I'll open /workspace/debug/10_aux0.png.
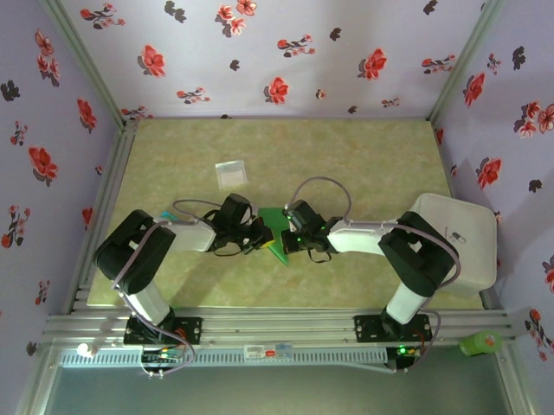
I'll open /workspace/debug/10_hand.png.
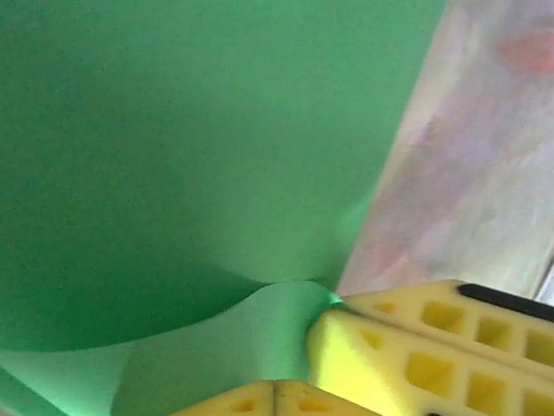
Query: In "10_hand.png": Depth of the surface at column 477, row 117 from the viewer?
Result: Somewhere near 16.8 cm.
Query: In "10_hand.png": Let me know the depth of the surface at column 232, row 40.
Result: I'd say 7.8 cm.
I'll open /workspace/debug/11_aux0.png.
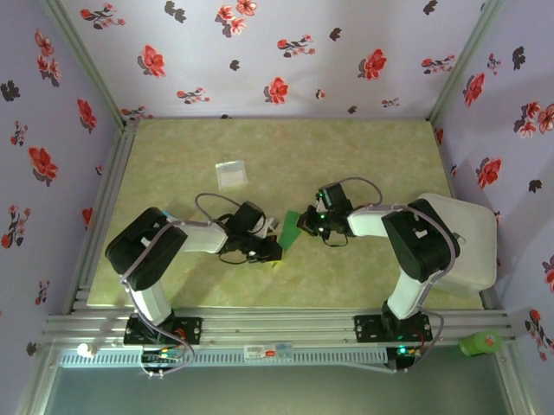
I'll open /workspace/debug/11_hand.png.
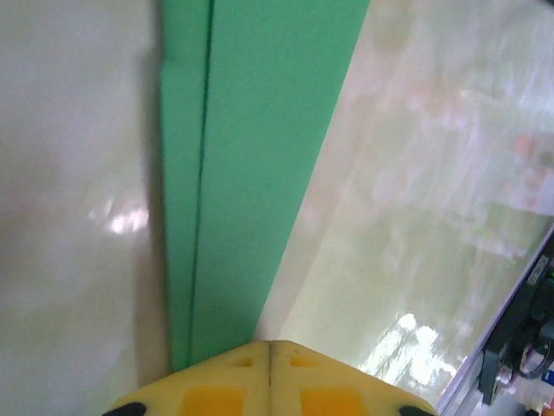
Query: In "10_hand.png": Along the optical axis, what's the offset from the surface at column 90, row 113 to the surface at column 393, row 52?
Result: The surface at column 393, row 52 is farther by 5.0 cm.
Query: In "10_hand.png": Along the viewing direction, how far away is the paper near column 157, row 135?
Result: 7.3 cm or so.
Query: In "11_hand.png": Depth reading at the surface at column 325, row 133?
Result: It's roughly 8.7 cm from the lens.
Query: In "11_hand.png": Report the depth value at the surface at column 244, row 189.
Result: Close to 7.3 cm.
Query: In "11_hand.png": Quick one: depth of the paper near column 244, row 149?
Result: Approximately 7.1 cm.
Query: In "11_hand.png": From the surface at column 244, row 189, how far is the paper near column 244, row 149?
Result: approx 0.7 cm
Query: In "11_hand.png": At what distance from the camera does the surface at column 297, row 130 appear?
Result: Maybe 8.0 cm.
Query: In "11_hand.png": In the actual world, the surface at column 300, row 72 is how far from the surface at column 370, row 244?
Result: Around 6.1 cm.
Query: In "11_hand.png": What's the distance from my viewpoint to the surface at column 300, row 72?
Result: It's 7.7 cm away.
